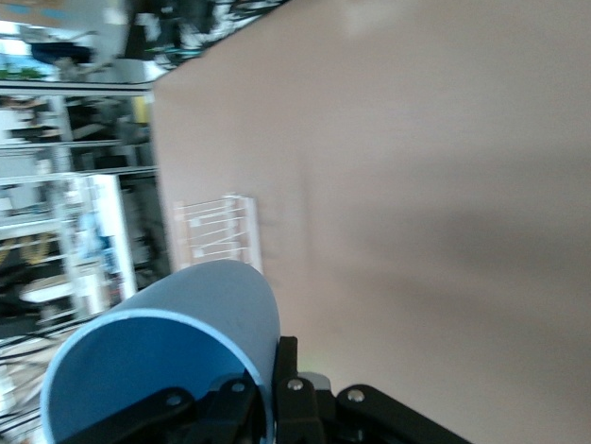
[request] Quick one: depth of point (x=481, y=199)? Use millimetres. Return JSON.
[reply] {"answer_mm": 498}
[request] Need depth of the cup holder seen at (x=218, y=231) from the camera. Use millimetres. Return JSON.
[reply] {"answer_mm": 1174}
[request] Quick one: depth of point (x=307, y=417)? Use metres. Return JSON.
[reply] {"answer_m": 0.096}
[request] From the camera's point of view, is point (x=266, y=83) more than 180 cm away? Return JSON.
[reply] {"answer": false}
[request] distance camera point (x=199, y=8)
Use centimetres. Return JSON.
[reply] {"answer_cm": 95.4}
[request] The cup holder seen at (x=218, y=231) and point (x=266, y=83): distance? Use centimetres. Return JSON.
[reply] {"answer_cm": 51.2}
